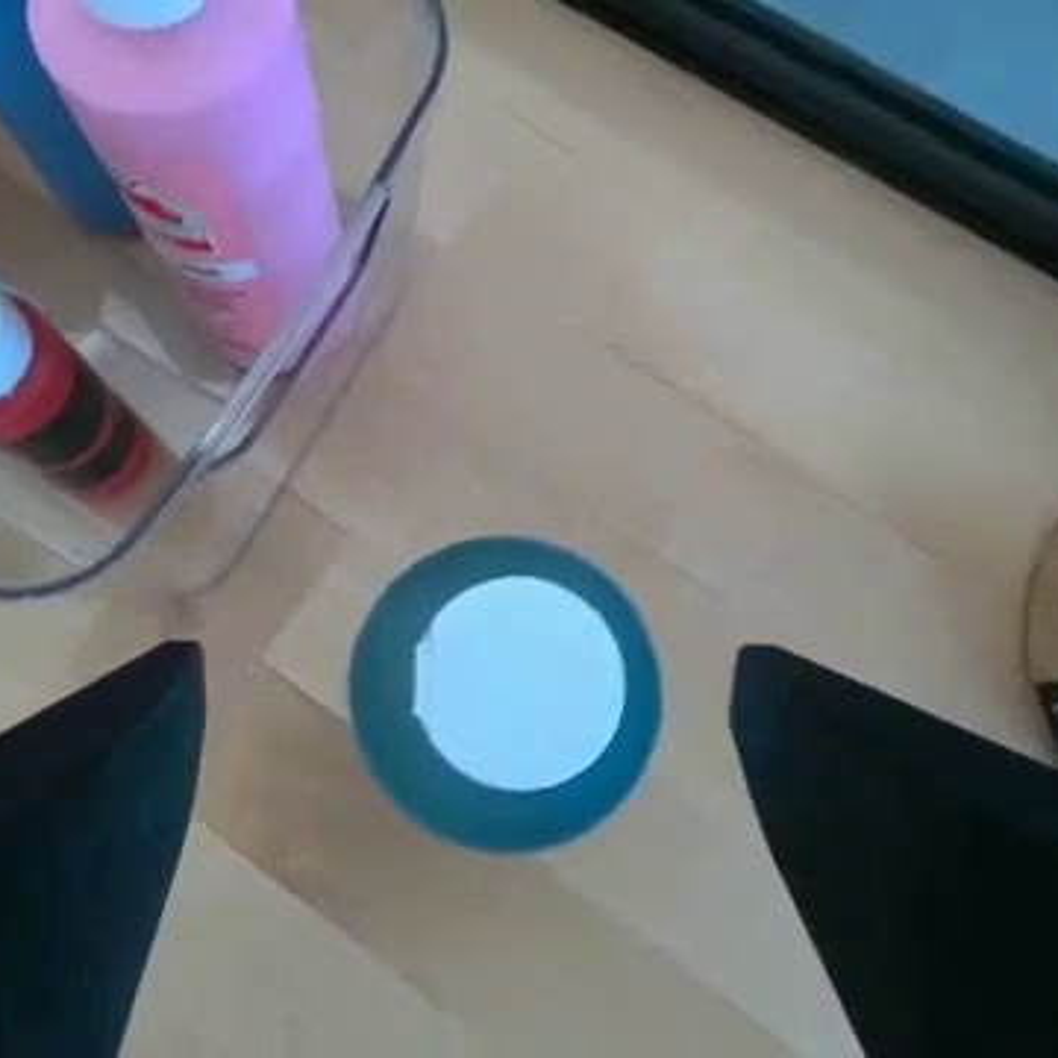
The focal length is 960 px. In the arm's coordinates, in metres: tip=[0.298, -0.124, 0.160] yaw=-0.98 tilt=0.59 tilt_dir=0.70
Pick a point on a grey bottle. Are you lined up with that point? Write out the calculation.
Grey bottle: pixel (504, 695)
Going straight down, the gripper lands at: (478, 692)
Offset right in the picture ≈ 0.004 m
Offset up in the picture ≈ 0.000 m
Picture right, in the arm's axes = (cos(yaw), sin(yaw)) = (cos(-0.98), sin(-0.98)) = (0.557, -0.830)
Picture up, in the arm's axes = (-sin(yaw), cos(yaw)) = (0.830, 0.557)
Move = offset right × picture right + offset up × picture up = 0.004 × (0.557, -0.830) + 0.000 × (0.830, 0.557) = (0.002, -0.003) m
New position = tip + move = (0.298, -0.124) + (0.002, -0.003) = (0.300, -0.127) m
Distance to move = √(0.002² + (-0.003)²) = 0.004 m
Lined up (within 0.02 m)? 0.004 < 0.02, so yes
